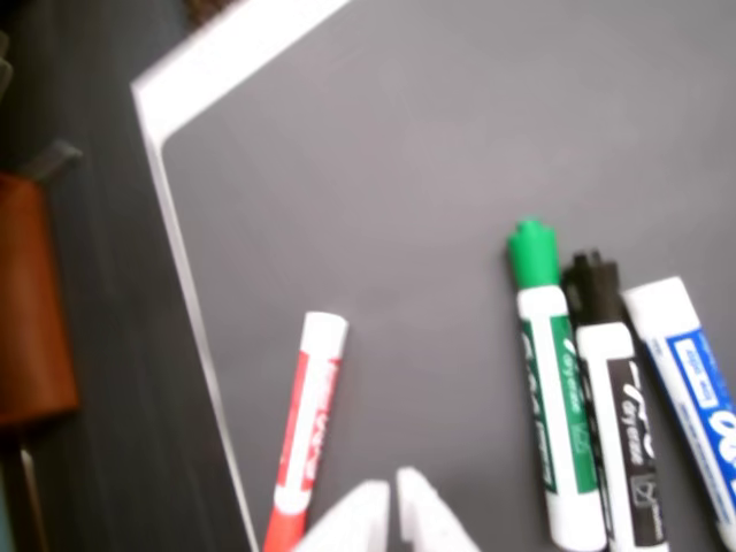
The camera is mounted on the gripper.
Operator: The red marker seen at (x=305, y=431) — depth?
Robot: 18.9 centimeters
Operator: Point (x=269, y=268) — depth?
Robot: 23.2 centimeters
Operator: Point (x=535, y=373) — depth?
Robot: 15.9 centimeters
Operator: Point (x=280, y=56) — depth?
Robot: 24.6 centimeters
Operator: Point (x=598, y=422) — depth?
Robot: 14.7 centimeters
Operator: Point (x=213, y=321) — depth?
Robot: 24.5 centimeters
